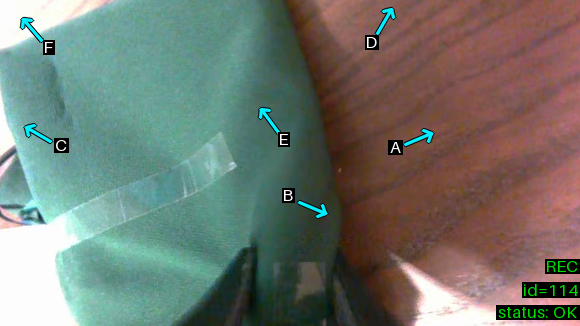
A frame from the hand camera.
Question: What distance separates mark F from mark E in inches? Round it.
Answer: 8 inches

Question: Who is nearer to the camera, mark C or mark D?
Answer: mark D

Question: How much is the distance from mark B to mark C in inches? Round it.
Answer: 6 inches

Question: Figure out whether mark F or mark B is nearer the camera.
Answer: mark B

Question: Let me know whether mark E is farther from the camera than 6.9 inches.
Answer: no

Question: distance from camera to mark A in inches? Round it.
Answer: 4 inches

